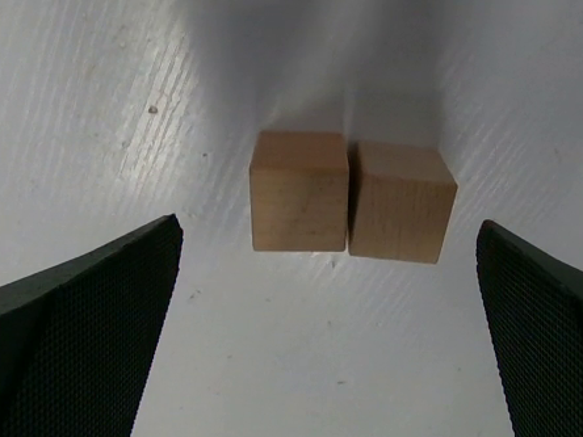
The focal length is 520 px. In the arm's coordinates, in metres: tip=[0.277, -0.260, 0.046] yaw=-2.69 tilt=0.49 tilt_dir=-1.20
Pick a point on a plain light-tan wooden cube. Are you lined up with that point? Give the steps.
Plain light-tan wooden cube: at (300, 175)
Going straight down, the gripper lands at: (325, 212)
Offset right in the picture ≈ -0.008 m
Offset up in the picture ≈ 0.013 m
Picture right, in the arm's axes = (cos(yaw), sin(yaw)) = (cos(-2.69), sin(-2.69)) = (-0.900, -0.436)
Picture up, in the arm's axes = (-sin(yaw), cos(yaw)) = (0.436, -0.900)
Move = offset right × picture right + offset up × picture up = -0.008 × (-0.900, -0.436) + 0.013 × (0.436, -0.900) = (0.013, -0.008) m
Goal = tip + move = (0.277, -0.260) + (0.013, -0.008) = (0.290, -0.268) m
Distance to move = √(0.013² + (-0.008)²) = 0.015 m
Lined up (within 0.02 m)? 0.015 < 0.02, so yes
